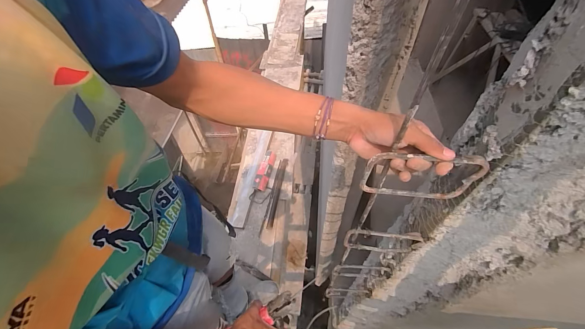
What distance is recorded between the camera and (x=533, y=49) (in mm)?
259

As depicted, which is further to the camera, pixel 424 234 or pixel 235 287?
pixel 235 287

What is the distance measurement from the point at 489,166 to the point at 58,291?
46.1 centimetres

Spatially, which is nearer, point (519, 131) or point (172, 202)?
point (519, 131)

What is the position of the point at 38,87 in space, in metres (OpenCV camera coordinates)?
(-0.168, -0.051, 0.176)

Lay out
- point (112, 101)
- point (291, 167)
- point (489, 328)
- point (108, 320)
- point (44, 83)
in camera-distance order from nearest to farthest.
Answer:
point (44, 83) < point (112, 101) < point (108, 320) < point (489, 328) < point (291, 167)

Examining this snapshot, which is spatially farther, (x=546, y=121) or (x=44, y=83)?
(x=546, y=121)

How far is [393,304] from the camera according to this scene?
96.1cm

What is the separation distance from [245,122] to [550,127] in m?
0.342

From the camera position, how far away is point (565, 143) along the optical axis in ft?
0.905

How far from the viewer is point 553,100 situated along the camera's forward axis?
252mm

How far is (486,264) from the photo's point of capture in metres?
0.525

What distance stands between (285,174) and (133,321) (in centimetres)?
130.4

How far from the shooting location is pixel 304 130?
37.0cm

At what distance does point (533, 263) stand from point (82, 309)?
2.097 feet

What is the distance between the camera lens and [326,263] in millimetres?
1885

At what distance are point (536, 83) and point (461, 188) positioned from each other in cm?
15.4

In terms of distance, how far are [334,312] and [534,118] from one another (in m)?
1.950

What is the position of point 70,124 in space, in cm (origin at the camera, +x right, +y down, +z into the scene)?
(-16.7, -3.0, 19.9)

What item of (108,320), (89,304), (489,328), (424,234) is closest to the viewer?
(89,304)

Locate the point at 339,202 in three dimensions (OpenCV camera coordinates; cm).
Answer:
(19.8, 16.2, 112.0)

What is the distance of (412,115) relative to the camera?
278mm

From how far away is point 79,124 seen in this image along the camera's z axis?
206 millimetres
